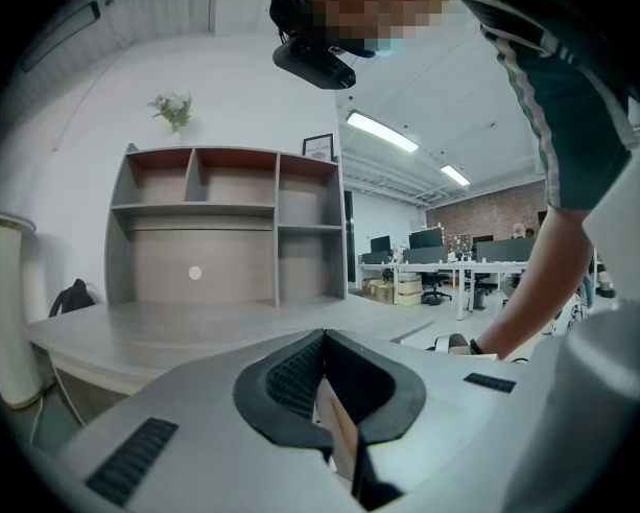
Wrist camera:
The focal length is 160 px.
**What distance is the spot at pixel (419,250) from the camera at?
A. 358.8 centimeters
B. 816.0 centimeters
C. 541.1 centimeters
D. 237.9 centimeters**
D

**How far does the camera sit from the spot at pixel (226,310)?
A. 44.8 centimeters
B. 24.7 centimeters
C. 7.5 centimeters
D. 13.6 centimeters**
A

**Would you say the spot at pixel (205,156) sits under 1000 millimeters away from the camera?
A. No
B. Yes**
B

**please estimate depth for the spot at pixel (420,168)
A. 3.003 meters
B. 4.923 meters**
A

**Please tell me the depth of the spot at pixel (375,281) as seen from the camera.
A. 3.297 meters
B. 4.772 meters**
A

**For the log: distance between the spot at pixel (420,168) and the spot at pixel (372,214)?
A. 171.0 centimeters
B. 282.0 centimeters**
A

